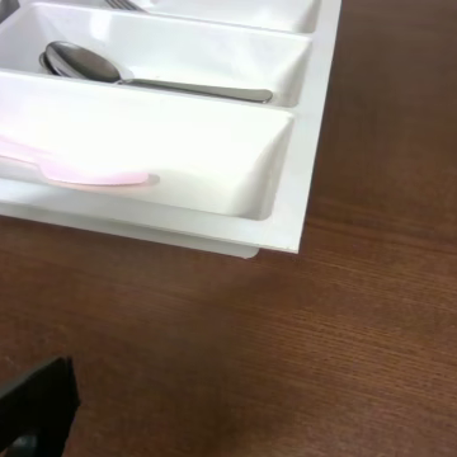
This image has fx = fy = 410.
### Determine whether the gripper is lined up with the tray seen at (x=225, y=151) to a tolerance of 50 mm.
Yes

### In the end effector's frame, what is the left/right and up/down move toward the spoon seen at (x=75, y=62)? I need it in mm. Answer in a sentence.
To face the spoon seen at (x=75, y=62) head-on, the hand should translate 159 mm left and 55 mm up.

### Approach-axis distance from fingertips to the spoon seen at (x=75, y=62), please. I need it in mm. Answer in a sentence.
Looking down the gripper's axis, the fingertips are behind the spoon seen at (x=75, y=62) by 285 mm.

### Along the tool's pointing axis, how far past the tip is the tray seen at (x=225, y=151)? I need it in mm. Answer in a sentence.
The approach depth from the fingertips to the tray seen at (x=225, y=151) is about 219 mm.

